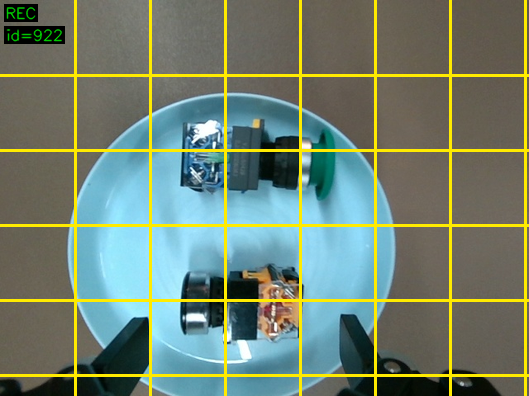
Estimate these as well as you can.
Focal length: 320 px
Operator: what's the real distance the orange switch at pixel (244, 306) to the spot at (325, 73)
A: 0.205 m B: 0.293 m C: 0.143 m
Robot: C: 0.143 m
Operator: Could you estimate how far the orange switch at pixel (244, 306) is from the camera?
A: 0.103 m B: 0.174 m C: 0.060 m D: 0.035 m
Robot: B: 0.174 m
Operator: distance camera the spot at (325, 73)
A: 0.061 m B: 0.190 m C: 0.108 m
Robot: B: 0.190 m
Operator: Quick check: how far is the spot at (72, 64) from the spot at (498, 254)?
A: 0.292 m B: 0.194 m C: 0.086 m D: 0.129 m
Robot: A: 0.292 m
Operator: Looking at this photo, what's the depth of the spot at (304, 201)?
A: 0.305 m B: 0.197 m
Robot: B: 0.197 m
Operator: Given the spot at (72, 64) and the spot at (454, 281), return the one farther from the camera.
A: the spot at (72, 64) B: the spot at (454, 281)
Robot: B: the spot at (454, 281)
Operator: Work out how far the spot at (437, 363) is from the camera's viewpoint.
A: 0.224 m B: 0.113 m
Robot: A: 0.224 m
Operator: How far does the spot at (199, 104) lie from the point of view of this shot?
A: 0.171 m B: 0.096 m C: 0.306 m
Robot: A: 0.171 m
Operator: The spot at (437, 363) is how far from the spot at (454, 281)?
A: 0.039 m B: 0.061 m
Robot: B: 0.061 m
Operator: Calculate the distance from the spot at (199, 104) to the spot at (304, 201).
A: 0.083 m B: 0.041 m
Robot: A: 0.083 m
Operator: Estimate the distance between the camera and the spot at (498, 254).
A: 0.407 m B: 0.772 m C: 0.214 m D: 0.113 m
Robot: C: 0.214 m
